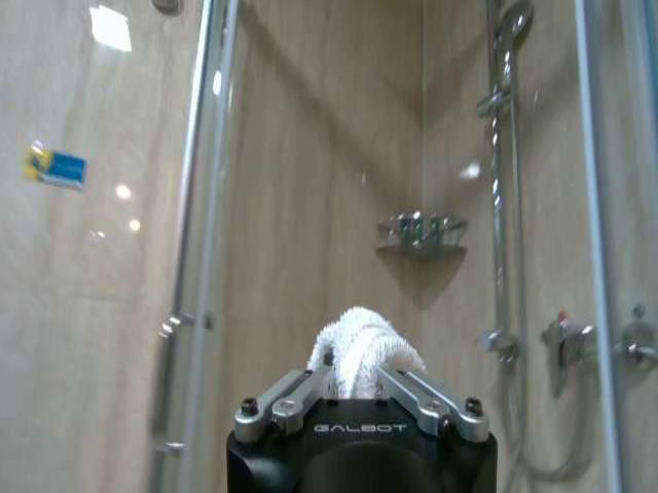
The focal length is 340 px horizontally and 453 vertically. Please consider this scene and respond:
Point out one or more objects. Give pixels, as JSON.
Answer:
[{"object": "towel", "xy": [359, 338]}]

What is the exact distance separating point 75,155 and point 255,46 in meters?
0.58

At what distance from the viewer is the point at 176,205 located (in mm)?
911

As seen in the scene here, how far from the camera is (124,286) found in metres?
0.85

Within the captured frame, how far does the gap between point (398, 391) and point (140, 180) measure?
96.5 centimetres

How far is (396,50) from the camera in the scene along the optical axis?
4.479ft

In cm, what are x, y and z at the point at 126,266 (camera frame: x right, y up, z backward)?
(-54.0, -2.8, -86.4)

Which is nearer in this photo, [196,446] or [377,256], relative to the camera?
[196,446]

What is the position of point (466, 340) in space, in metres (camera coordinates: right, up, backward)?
(0.423, -0.211, -1.057)

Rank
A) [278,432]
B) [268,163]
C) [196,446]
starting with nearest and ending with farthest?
[278,432] → [196,446] → [268,163]

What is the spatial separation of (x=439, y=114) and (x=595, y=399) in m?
0.88

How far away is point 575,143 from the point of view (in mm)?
817

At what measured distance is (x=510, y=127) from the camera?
0.98 metres

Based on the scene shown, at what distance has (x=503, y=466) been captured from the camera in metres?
0.88

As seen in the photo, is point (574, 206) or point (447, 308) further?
point (447, 308)

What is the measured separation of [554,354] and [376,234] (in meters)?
0.60

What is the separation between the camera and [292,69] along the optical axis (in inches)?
45.59

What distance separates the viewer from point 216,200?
54.3 centimetres
